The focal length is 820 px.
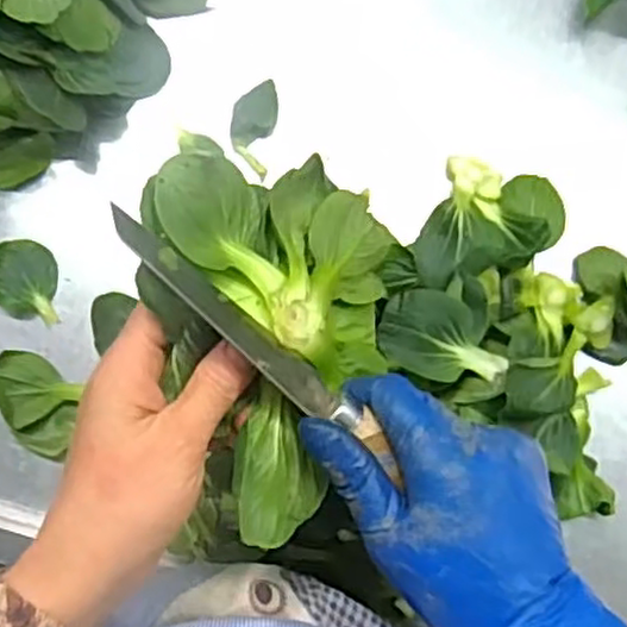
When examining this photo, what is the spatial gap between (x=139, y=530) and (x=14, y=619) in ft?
0.163

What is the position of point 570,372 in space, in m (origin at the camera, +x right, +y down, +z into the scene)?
(0.133, 0.031, 0.439)

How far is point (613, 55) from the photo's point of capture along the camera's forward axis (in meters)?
0.482

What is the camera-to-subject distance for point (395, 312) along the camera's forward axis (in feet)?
1.357

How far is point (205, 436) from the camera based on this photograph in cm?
29.6

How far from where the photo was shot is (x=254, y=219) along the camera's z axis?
0.341m

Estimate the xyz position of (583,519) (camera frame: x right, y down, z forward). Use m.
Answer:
(0.146, 0.112, 0.455)

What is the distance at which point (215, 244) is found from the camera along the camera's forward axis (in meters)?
0.326

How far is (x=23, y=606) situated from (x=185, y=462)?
0.072 metres

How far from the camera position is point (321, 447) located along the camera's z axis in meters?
0.304

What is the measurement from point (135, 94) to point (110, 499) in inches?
10.73

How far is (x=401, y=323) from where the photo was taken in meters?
0.415

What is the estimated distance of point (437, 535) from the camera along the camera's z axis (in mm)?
296

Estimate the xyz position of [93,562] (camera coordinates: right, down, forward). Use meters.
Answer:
(-0.075, 0.085, 0.274)

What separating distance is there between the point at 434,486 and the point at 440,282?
16.3 cm

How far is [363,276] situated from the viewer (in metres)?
0.369
